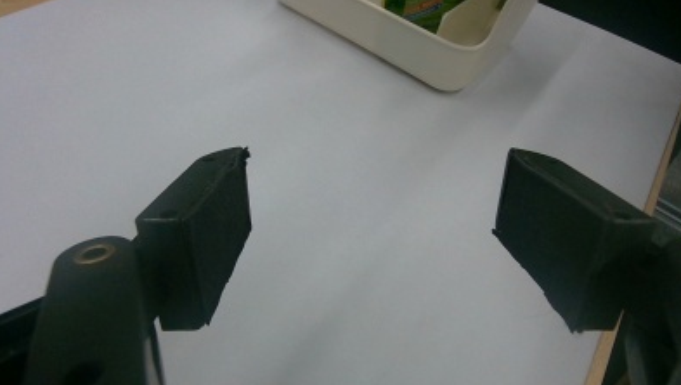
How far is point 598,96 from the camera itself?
0.335 meters

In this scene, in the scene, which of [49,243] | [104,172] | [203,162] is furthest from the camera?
[104,172]

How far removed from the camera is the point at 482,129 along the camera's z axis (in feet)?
0.981

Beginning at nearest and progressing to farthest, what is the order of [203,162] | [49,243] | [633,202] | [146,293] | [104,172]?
[146,293] < [203,162] < [49,243] < [104,172] < [633,202]

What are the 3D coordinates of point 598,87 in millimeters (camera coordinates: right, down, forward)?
(242, -98, 343)

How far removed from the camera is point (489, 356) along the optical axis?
0.199m

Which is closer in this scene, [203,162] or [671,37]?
[203,162]

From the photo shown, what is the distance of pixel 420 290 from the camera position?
0.711ft

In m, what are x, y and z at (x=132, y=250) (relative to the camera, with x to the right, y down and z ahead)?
(-0.040, 0.011, 0.074)

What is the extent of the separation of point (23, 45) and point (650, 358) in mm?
423

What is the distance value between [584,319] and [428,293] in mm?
140

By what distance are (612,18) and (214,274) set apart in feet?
1.744

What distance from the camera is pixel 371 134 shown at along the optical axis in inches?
11.21

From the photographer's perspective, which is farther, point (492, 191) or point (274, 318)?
point (492, 191)

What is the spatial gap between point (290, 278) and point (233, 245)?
0.405 feet

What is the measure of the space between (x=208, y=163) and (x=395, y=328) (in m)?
0.147

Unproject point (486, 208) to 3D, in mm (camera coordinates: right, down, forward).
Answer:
(99, 11, 254)

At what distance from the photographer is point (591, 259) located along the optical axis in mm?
75

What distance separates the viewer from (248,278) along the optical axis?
0.213 m

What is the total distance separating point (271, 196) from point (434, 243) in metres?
0.108

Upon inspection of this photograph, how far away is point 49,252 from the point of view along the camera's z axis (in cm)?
21.2

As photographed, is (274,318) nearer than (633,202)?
Yes

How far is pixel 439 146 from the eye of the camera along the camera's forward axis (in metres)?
0.283
